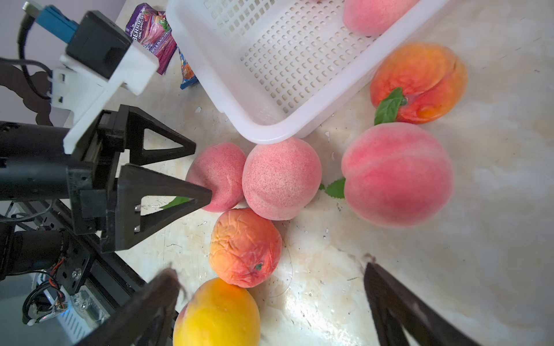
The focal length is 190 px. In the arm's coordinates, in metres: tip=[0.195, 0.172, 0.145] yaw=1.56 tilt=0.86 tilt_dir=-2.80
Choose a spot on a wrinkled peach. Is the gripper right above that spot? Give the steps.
Wrinkled peach: at (245, 245)
Spot straight below the gripper: (317, 255)
Offset right in the picture ≈ -0.053 m
Offset up in the picture ≈ 0.010 m
Picture right, in the arm's axes = (cos(yaw), sin(yaw)) = (cos(1.56), sin(1.56)) = (0.011, 1.000)
Picture up, in the arm's axes = (-sin(yaw), cos(yaw)) = (-1.000, 0.011)
Move = offset right × picture right + offset up × picture up = -0.053 × (0.011, 1.000) + 0.010 × (-1.000, 0.011) = (-0.011, -0.053) m
New position = tip + move = (0.195, 0.172) + (-0.011, -0.053) = (0.184, 0.119) m
Distance to move = √((-0.011)² + (-0.053)²) = 0.054 m
Lined up (within 0.02 m)? 0.054 ≥ 0.02, so no
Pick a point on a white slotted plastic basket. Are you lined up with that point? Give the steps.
White slotted plastic basket: at (278, 59)
Spot straight below the gripper: (317, 255)
Offset right in the picture ≈ -0.037 m
Offset up in the picture ≈ 0.254 m
Picture right, in the arm's axes = (cos(yaw), sin(yaw)) = (cos(1.56), sin(1.56)) = (0.011, 1.000)
Picture up, in the arm's axes = (-sin(yaw), cos(yaw)) = (-1.000, 0.011)
Move = offset right × picture right + offset up × picture up = -0.037 × (0.011, 1.000) + 0.254 × (-1.000, 0.011) = (-0.254, -0.034) m
New position = tip + move = (0.195, 0.172) + (-0.254, -0.034) = (-0.059, 0.138) m
Distance to move = √((-0.254)² + (-0.034)²) = 0.256 m
Lined up (within 0.02 m)? 0.256 ≥ 0.02, so no
